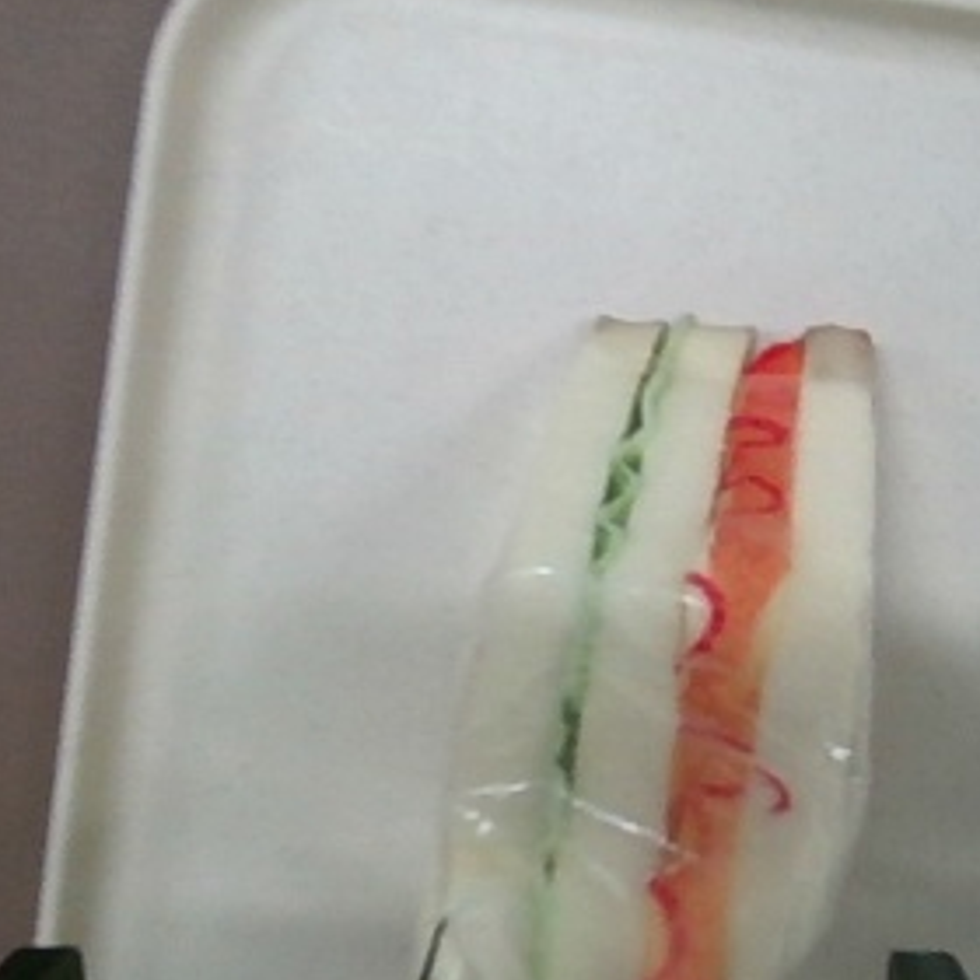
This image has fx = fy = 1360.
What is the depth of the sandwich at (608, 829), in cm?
17.0
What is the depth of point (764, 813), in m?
0.167
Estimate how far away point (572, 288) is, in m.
0.229
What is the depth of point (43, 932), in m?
0.241
